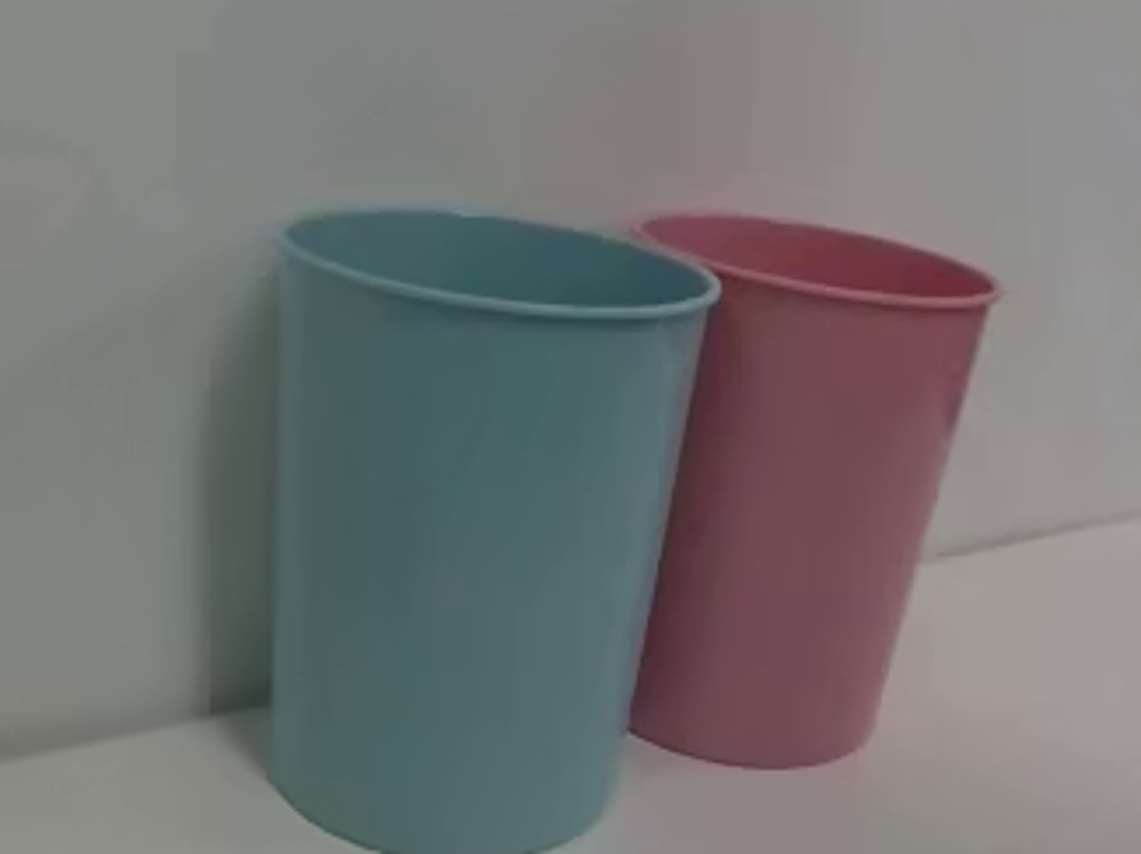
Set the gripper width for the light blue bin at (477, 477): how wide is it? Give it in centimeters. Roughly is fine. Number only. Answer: 14
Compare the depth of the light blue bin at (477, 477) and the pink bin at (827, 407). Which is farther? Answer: pink bin
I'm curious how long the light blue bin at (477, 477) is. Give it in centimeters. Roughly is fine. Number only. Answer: 26
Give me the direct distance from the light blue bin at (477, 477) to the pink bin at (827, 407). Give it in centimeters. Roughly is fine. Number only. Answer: 17
